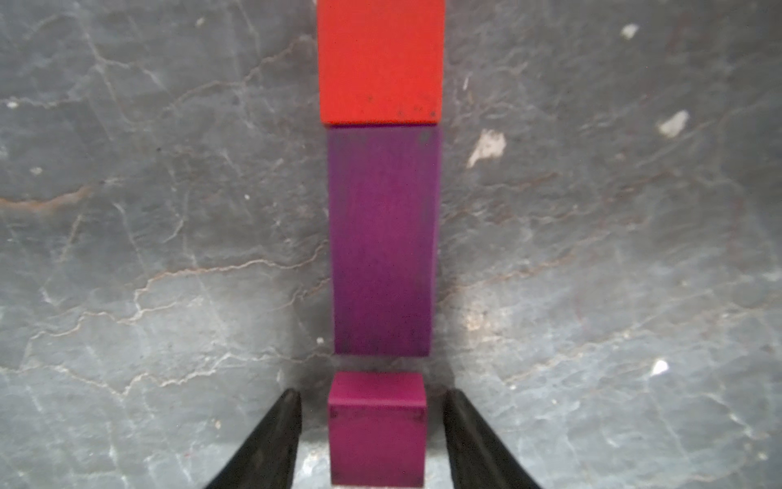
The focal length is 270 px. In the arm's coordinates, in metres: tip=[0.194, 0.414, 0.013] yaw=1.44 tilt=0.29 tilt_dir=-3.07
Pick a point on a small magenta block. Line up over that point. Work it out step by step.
Small magenta block: pixel (376, 428)
Spot straight below the gripper: (381, 401)
Gap right in the picture ≈ 0.000 m
Gap up in the picture ≈ 0.003 m
Picture right, in the arm's axes = (cos(yaw), sin(yaw)) = (cos(1.44), sin(1.44)) = (0.130, 0.991)
Picture up, in the arm's axes = (-sin(yaw), cos(yaw)) = (-0.991, 0.130)
Move = gap right × picture right + gap up × picture up = 0.000 × (0.130, 0.991) + 0.003 × (-0.991, 0.130) = (-0.003, 0.000) m
Goal = tip + move = (0.194, 0.414) + (-0.003, 0.000) = (0.191, 0.414) m
Distance to move = √((-0.003)² + 0.000²) = 0.003 m
Already lined up (within 0.02 m)? 0.003 < 0.02, so yes
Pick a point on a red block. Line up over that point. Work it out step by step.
Red block: pixel (380, 58)
Spot straight below the gripper: (381, 401)
Gap right in the picture ≈ 0.001 m
Gap up in the picture ≈ 0.095 m
Picture right, in the arm's axes = (cos(yaw), sin(yaw)) = (cos(1.44), sin(1.44)) = (0.130, 0.991)
Picture up, in the arm's axes = (-sin(yaw), cos(yaw)) = (-0.991, 0.130)
Move = gap right × picture right + gap up × picture up = 0.001 × (0.130, 0.991) + 0.095 × (-0.991, 0.130) = (-0.094, 0.013) m
Goal = tip + move = (0.194, 0.414) + (-0.094, 0.013) = (0.100, 0.427) m
Distance to move = √((-0.094)² + 0.013²) = 0.095 m
Already lined up (within 0.02 m)? 0.095 ≥ 0.02, so no
